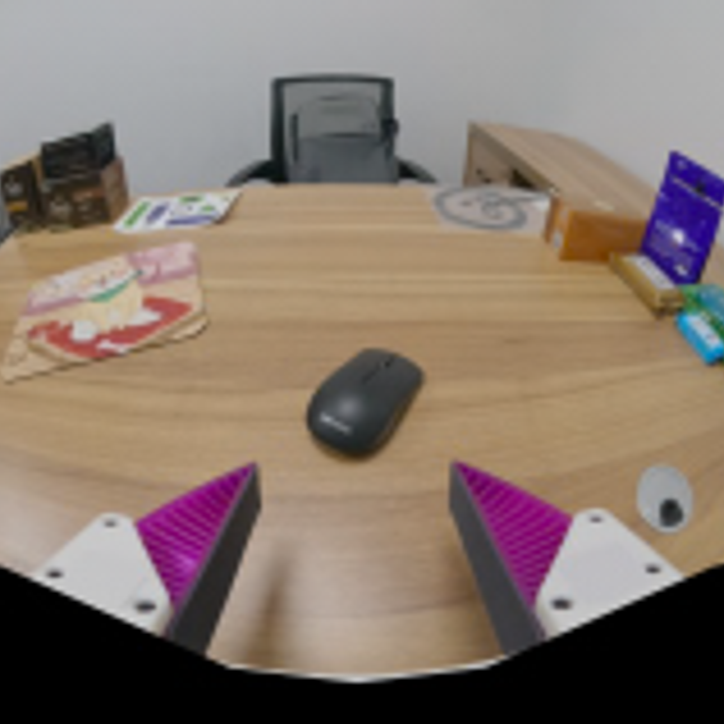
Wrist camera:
<question>What's the z-distance of the surface at 75,158 from the camera?
a: 1165 millimeters b: 461 millimeters c: 733 millimeters</question>
<answer>b</answer>
<question>Quick one: depth of the surface at 222,84?
a: 4769 millimeters b: 1332 millimeters c: 2520 millimeters d: 704 millimeters</question>
<answer>b</answer>
<question>How much depth separates the surface at 336,446 from the surface at 515,107?
a: 2104 millimeters b: 685 millimeters c: 3687 millimeters d: 1200 millimeters</question>
<answer>d</answer>
<question>Between the surface at 382,93 and the surface at 167,139, what's closest to the camera?
a: the surface at 382,93 b: the surface at 167,139</question>
<answer>a</answer>
<question>How far away does the surface at 410,203 sit from the point where this was shot?
a: 2191 millimeters b: 4183 millimeters c: 1148 millimeters d: 602 millimeters</question>
<answer>d</answer>
<question>How much is the distance from the surface at 515,107 to the surface at 167,139?
a: 788 millimeters b: 1627 millimeters</question>
<answer>b</answer>
